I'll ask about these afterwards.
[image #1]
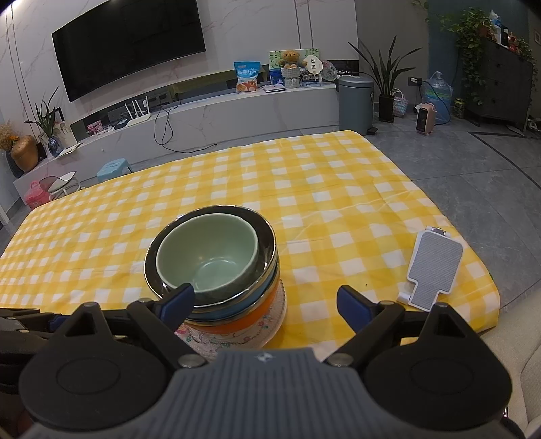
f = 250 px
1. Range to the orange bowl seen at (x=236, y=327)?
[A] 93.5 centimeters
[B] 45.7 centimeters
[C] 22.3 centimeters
[C]
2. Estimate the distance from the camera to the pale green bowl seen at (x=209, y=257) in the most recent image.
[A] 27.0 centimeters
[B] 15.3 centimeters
[A]
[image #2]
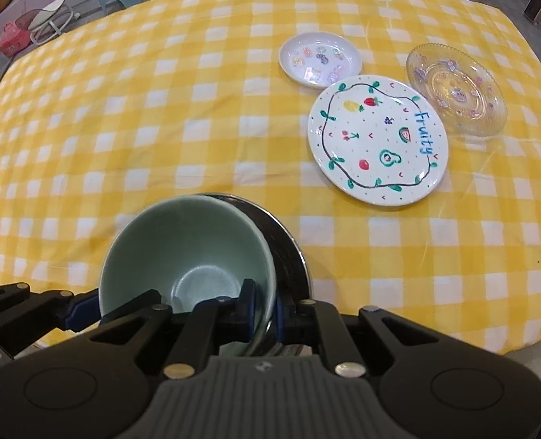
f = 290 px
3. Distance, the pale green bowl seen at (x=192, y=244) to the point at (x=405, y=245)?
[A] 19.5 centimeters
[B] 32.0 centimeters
[A]
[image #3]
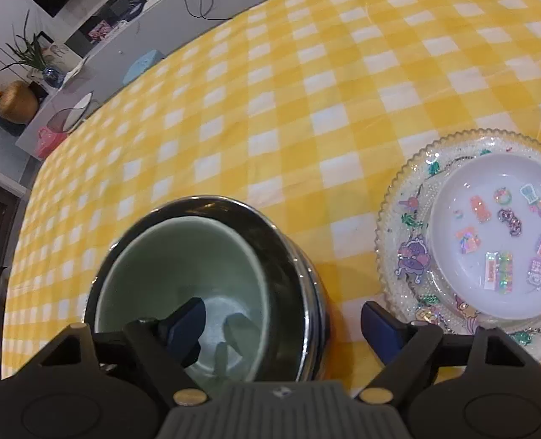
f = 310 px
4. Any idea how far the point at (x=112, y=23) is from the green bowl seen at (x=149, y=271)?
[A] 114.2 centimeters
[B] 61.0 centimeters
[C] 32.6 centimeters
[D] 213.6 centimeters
[D]
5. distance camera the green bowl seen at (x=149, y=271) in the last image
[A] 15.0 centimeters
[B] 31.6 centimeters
[A]
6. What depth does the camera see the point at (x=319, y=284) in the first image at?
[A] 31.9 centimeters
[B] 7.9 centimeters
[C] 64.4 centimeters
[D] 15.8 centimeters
[A]
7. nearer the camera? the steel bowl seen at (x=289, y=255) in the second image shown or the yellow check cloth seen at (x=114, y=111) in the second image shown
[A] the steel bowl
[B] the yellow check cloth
[A]
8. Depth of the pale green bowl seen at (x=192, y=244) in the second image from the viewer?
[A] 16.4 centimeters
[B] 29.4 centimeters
[A]
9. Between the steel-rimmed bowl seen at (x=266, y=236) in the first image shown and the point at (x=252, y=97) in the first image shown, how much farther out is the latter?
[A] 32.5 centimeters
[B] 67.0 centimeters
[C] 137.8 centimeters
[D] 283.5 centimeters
[C]
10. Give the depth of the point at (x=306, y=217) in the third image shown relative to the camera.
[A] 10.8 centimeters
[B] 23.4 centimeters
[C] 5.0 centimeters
[B]
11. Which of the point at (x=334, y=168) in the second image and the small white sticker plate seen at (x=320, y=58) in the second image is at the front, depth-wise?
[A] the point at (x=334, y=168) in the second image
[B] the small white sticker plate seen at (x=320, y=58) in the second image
[A]
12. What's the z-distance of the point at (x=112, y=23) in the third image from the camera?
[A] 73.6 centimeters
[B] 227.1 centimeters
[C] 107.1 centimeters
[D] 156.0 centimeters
[D]
